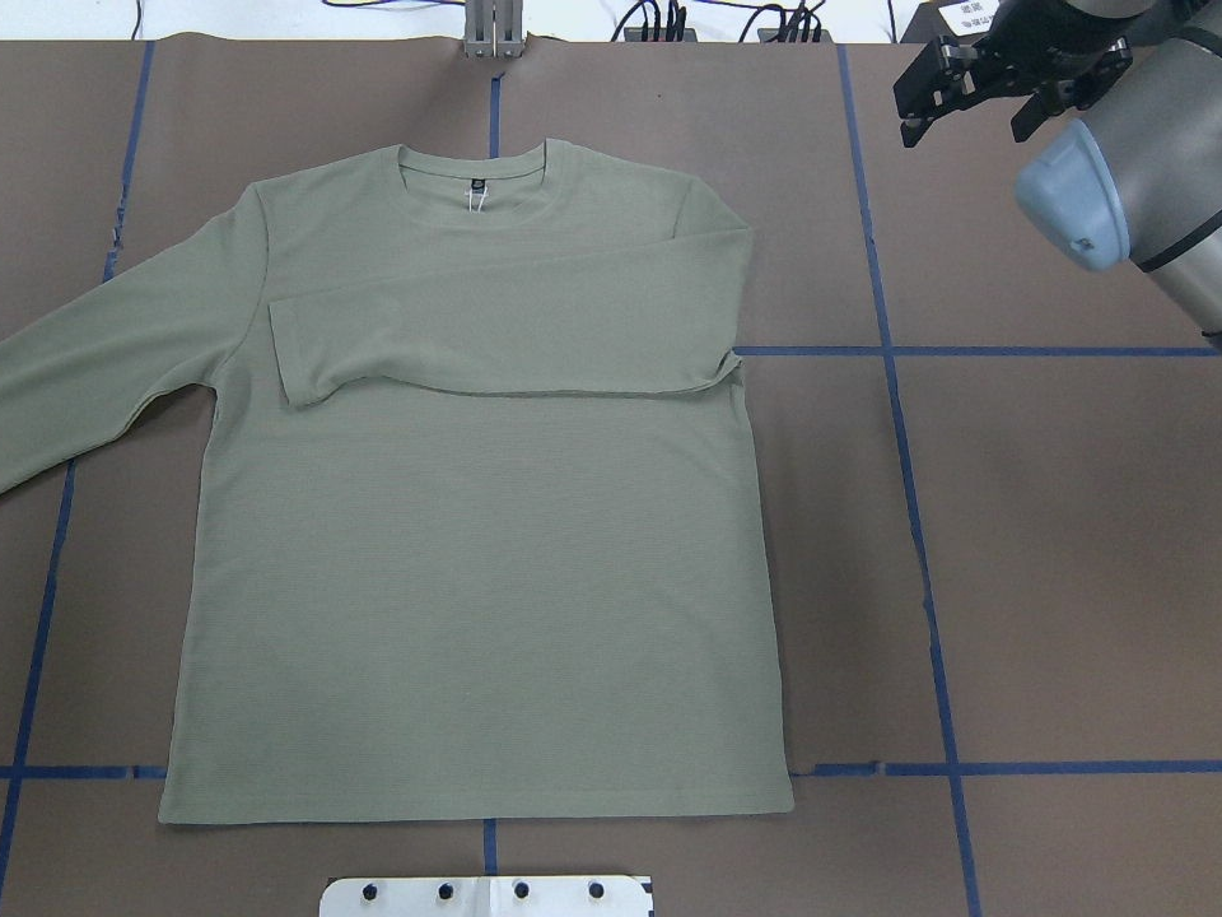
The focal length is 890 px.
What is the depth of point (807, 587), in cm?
81.8
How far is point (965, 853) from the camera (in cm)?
73.7
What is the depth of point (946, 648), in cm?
79.4
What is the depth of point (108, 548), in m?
0.82
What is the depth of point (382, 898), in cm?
70.8
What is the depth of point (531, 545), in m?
0.82
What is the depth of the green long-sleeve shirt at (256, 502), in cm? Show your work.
Physical size ~ 63.5 cm
Edges: (249, 182), (264, 821)
Size in the image = sqrt((264 - 249)**2 + (821 - 182)**2) = 639 px
Depth = focal length * physical size / size in the image = 890 * 63.5 / 639 = 88.4 cm
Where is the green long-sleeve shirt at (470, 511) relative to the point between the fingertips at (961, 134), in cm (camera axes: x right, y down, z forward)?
-40.2, 31.1, 11.6
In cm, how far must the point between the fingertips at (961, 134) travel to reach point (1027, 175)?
24.6
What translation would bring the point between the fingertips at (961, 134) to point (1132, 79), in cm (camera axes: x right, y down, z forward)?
-3.0, 5.9, -24.2
